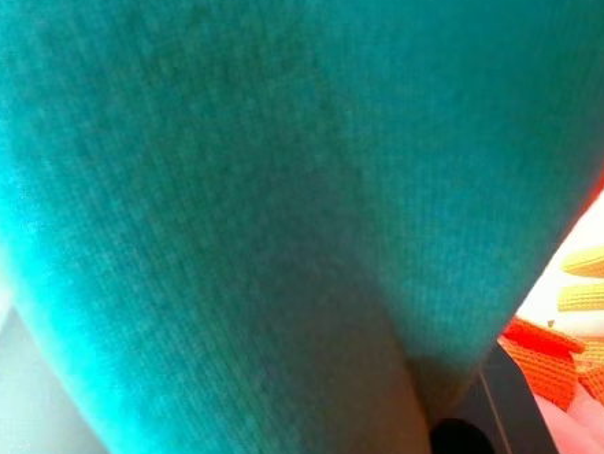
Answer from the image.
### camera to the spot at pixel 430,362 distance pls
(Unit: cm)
6 centimetres

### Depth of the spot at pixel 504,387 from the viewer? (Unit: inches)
3 inches

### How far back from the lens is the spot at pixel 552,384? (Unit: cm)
11 centimetres

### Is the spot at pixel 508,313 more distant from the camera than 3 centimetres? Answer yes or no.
yes

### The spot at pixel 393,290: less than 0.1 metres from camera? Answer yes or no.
yes

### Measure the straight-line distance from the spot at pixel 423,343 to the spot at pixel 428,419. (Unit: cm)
1 centimetre

